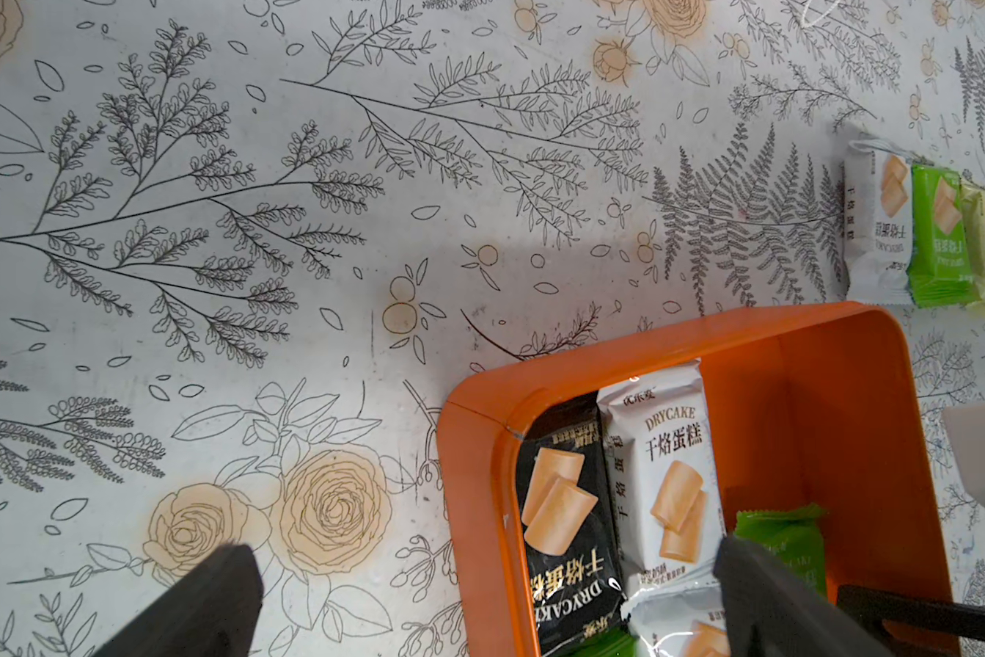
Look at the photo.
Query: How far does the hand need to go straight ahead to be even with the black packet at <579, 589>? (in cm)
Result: 4.2 centimeters
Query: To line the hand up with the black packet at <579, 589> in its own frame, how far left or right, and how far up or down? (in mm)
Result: 33 millimeters to the right, then 71 millimeters down
